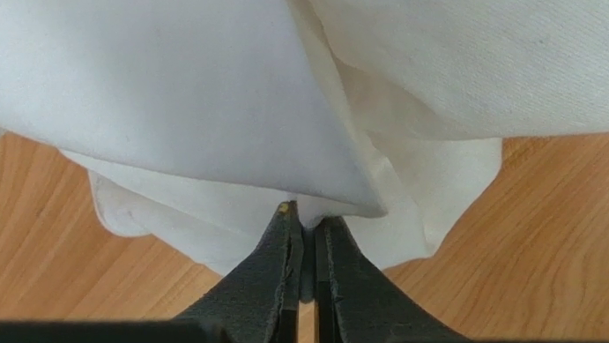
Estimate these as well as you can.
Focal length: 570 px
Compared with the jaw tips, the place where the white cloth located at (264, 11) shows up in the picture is higher.
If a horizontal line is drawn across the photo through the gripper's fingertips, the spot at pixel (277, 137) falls above it.
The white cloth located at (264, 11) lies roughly 2 in from the fingertips.
